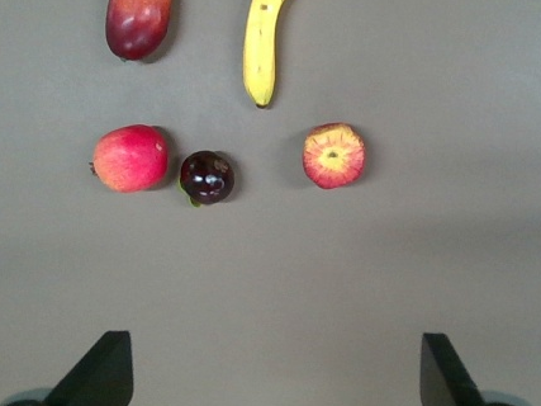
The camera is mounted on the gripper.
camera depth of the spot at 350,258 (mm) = 588
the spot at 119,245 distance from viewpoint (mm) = 623
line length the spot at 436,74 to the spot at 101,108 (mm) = 396
